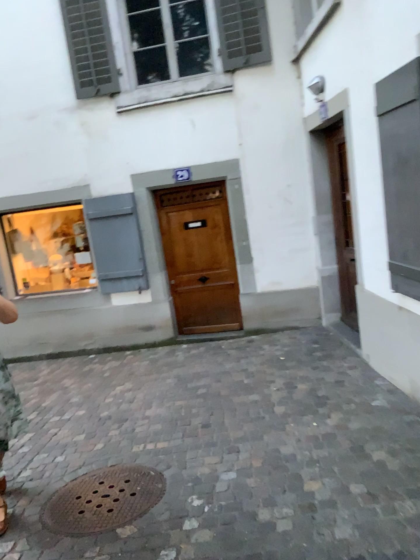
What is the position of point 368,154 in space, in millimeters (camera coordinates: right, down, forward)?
(1188, -934, 3511)

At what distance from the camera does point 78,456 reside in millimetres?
3367

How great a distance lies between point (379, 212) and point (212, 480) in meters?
2.22

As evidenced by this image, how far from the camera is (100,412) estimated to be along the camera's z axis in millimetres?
4138

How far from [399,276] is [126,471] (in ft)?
7.29

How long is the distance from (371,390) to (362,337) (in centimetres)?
80

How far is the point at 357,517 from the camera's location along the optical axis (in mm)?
2207

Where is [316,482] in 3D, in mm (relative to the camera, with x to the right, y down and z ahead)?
(571, 1092, 2549)

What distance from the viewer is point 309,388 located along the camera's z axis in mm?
3881

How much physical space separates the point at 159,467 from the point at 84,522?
0.59 m

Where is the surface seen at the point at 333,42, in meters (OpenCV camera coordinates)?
(1.07, -2.05, 4.05)

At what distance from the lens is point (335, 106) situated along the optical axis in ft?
13.7

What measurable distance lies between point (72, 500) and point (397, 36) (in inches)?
135

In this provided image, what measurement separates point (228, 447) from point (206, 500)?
0.57m

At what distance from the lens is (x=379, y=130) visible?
3.24 meters

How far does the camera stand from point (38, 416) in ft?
14.1

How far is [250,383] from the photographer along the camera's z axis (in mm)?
4219

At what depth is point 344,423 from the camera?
10.4ft
